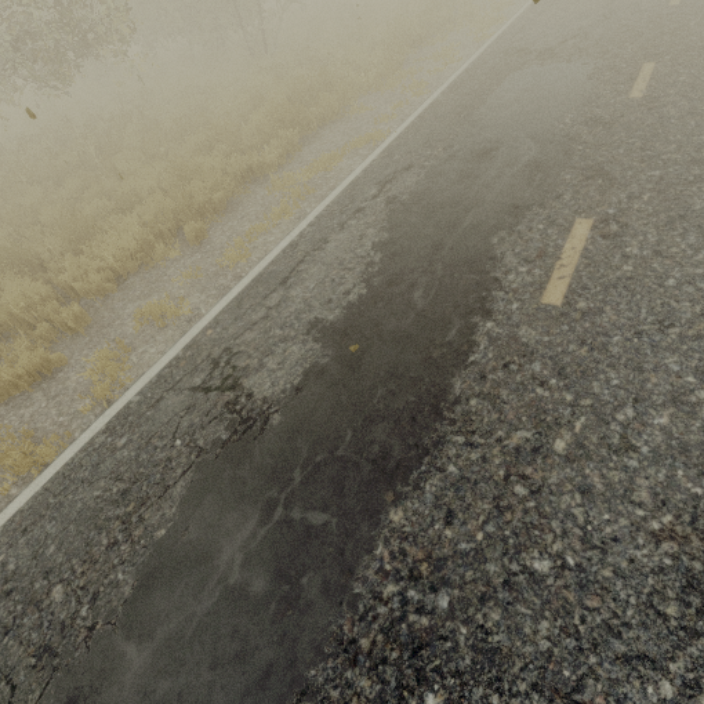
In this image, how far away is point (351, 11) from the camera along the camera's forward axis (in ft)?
56.1

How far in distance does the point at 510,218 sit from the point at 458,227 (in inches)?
23.0

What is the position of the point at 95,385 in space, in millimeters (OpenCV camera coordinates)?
(-2999, 410, 5146)

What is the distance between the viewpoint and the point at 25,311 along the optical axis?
6105 mm

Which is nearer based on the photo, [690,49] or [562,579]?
[562,579]

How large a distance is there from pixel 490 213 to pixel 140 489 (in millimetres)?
4840

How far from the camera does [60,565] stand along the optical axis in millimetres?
3289

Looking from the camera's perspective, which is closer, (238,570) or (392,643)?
(392,643)

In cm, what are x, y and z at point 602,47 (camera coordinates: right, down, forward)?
(474, -572, 883)

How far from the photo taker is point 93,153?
11473 millimetres

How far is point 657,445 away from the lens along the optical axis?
9.71 ft

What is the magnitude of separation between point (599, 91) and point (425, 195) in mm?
3721

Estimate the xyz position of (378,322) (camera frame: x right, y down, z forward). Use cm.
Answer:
(27, -28, 448)

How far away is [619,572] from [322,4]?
2539 cm

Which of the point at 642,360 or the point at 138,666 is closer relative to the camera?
the point at 138,666

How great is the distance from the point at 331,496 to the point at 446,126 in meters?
7.03

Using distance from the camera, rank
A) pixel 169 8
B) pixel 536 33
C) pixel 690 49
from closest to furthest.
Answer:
pixel 690 49, pixel 536 33, pixel 169 8

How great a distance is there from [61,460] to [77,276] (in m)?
3.37

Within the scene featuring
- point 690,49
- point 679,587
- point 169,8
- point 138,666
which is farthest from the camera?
point 169,8

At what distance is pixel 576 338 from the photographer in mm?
3770

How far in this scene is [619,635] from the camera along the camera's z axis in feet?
7.36

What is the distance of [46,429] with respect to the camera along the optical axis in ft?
15.7

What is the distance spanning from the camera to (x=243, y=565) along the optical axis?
2939 millimetres
